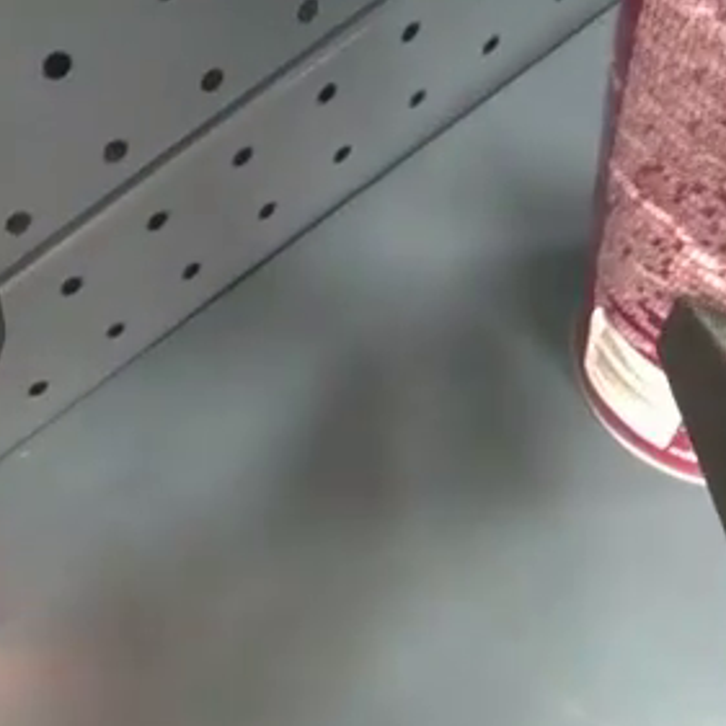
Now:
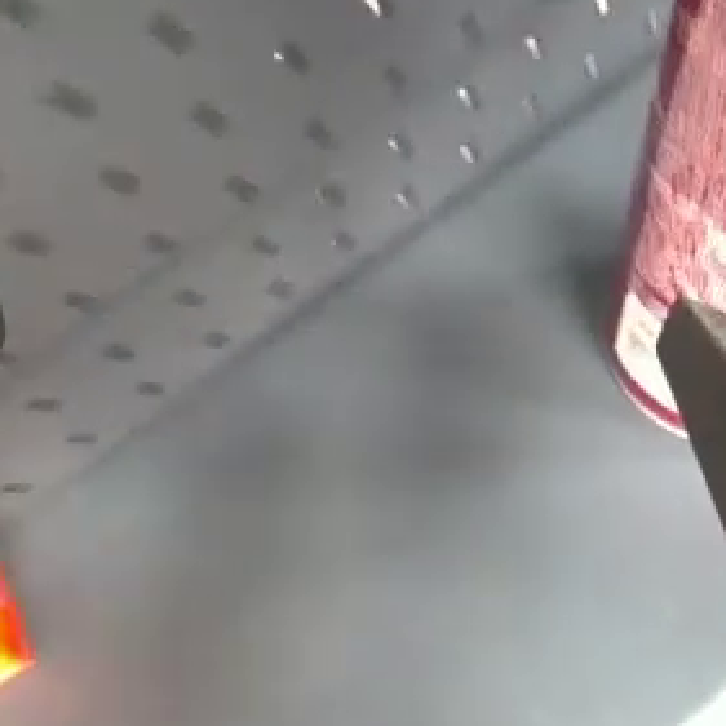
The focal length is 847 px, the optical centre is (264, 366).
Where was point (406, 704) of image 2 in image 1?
[403, 692]
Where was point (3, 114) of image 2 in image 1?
out of view
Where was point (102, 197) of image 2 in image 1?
[26, 104]
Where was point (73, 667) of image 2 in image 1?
[27, 652]
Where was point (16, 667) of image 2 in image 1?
out of view
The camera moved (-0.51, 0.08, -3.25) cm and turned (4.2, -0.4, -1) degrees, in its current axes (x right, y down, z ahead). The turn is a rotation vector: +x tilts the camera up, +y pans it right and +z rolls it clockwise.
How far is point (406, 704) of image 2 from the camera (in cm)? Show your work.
Same point in image 1: (403, 692)
Lens distortion: small
Without the rotation = (403, 692) rotated by (-4.2, 0.4, 1) degrees = (407, 768)
Shift in y = 768 - 704 = 64 px
Pixels from centre = 768 - 366 = 402 px
Depth = (focal length * move down - pixels from centre * move ahead) / shift = (847 * 0.08 - 402 * (-3.25)) / 64 = (67.76 - (-1306.5)) / 64 = 1374.26 / 64 = 21.5 cm
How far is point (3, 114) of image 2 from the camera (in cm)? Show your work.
Same point in image 1: out of view, so can't triangulate
Depth ~ 16.4 cm
